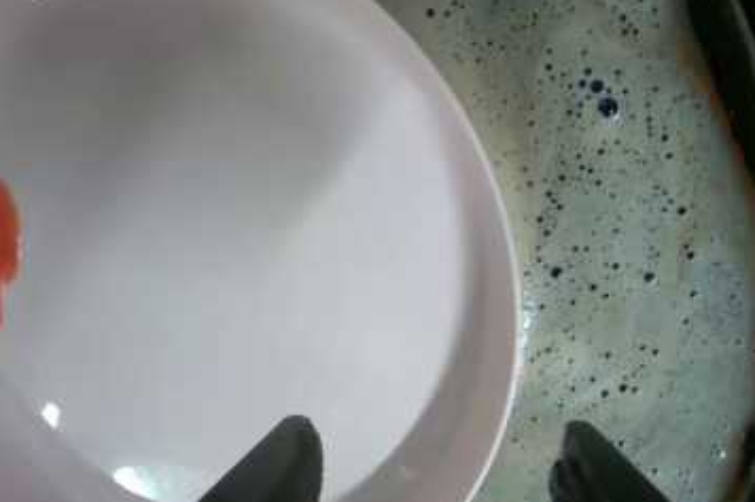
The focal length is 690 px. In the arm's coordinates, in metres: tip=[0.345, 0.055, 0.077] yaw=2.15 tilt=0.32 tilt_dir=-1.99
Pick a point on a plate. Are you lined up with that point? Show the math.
Plate: pixel (185, 183)
Spot straight below the gripper: (490, 286)
Gap right in the picture: about -0.084 m
Gap up in the picture: about 0.024 m
Picture right, in the arm's axes = (cos(yaw), sin(yaw)) = (cos(2.15), sin(2.15)) = (-0.547, 0.837)
Picture up, in the arm's axes = (-sin(yaw), cos(yaw)) = (-0.837, -0.547)
Move = gap right * picture right + gap up * picture up = -0.084 * (-0.547, 0.837) + 0.024 * (-0.837, -0.547) = (0.026, -0.083) m
Target = tip + move = (0.345, 0.055) + (0.026, -0.083) = (0.371, -0.028) m
Length of the move = sqrt(0.026^2 + (-0.083)^2) = 0.087 m
Lined up (within 0.02 m)? 0.087 >= 0.02, so no
